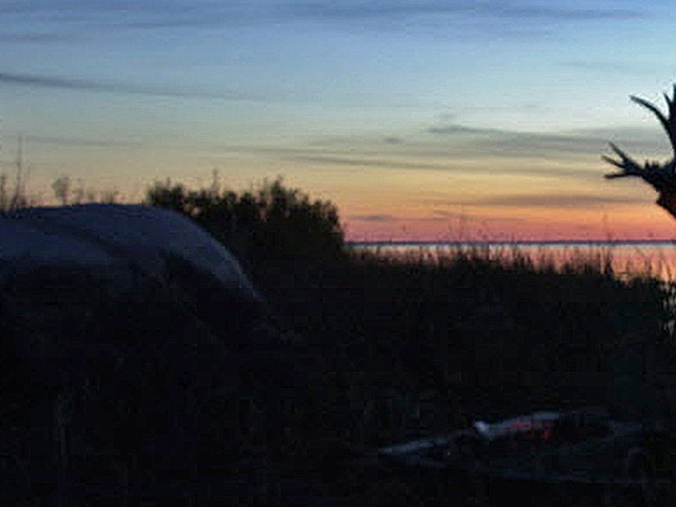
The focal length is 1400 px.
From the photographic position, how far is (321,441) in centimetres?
907

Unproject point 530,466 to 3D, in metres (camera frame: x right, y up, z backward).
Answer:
(1.12, -1.24, -8.15)

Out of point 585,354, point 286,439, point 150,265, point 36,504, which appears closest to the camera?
point 36,504

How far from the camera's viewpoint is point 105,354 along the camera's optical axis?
1032 centimetres

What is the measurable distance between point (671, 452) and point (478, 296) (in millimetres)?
6816

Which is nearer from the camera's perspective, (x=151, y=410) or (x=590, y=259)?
(x=151, y=410)

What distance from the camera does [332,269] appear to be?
20133mm

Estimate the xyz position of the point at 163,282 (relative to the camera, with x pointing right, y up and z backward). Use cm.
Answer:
(-134, -22, -1080)

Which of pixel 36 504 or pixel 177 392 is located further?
pixel 177 392

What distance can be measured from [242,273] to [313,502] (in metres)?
4.42

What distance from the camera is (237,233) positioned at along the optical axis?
21.1 meters

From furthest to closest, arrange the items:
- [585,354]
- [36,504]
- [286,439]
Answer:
[585,354] → [286,439] → [36,504]

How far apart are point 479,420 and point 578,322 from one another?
427 centimetres

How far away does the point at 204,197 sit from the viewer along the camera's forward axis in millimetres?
27337

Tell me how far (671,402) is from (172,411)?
4.18 meters

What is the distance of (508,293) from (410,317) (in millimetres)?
2390

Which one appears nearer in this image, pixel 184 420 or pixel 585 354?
pixel 184 420

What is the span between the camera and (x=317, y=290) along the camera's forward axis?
15807 millimetres

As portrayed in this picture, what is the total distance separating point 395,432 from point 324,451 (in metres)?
0.78

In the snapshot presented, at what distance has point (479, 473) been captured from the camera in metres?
7.45

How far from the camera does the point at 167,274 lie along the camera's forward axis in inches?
433

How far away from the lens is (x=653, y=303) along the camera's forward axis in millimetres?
16336

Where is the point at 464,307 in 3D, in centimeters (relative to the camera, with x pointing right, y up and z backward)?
(122, -53, -1358)
